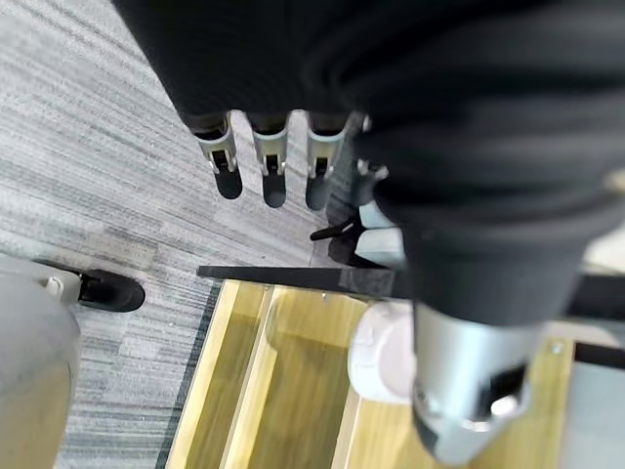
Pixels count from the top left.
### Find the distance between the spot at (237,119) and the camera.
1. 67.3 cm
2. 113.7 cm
1

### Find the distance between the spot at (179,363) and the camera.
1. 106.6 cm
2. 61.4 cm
2

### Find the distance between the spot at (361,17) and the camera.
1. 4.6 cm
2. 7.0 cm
1

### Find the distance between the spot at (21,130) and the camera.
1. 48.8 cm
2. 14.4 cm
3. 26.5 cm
1

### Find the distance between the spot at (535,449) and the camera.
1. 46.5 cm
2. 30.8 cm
2

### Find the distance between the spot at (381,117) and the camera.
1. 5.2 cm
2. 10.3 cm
1

